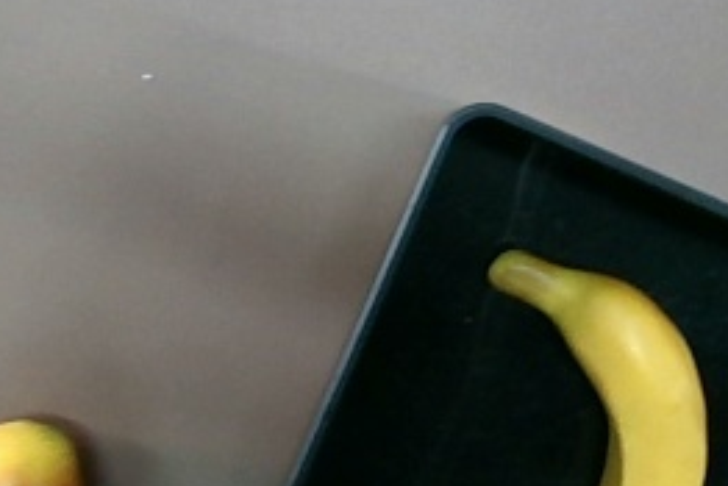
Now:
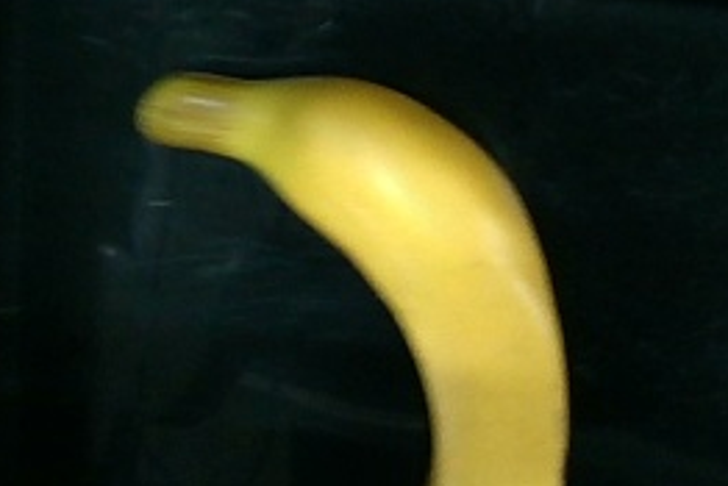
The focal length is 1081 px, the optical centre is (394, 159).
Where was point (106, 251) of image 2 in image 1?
[423, 340]
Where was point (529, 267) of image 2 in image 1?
[700, 417]
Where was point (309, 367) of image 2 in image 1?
[521, 445]
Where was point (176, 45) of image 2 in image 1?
[514, 231]
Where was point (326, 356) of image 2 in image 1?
[533, 441]
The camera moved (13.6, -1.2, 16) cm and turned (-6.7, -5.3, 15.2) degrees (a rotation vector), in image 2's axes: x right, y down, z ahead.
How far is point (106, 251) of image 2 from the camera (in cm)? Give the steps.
Same point in image 1: (423, 340)
Lens distortion: small
Corrected for the turn = (423, 340) rotated by (6.7, 5.3, -15.2) degrees = (551, 187)
Disparity in x = 551 - 106 = 445 px
Pixels from centre = 551 - 394 = 157 px
Depth = (focal length * move right - pixels from centre * move ahead) / disparity = (1081 * 13.6 - 157 * 16) / 445 = (14701.6 - 2512) / 445 = 12189.6 / 445 = 27.4 cm
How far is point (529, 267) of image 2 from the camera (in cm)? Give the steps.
Same point in image 1: (700, 417)
Lens distortion: small
Corrected for the turn = (700, 417) rotated by (6.7, 5.3, -15.2) degrees = (846, 191)
Disparity in x = 846 - 529 = 317 px
Pixels from centre = 846 - 394 = 452 px
Depth = (focal length * move right - pixels from centre * move ahead) / disparity = (1081 * 13.6 - 452 * 16) / 317 = (14701.6 - 7232) / 317 = 7469.6 / 317 = 23.6 cm
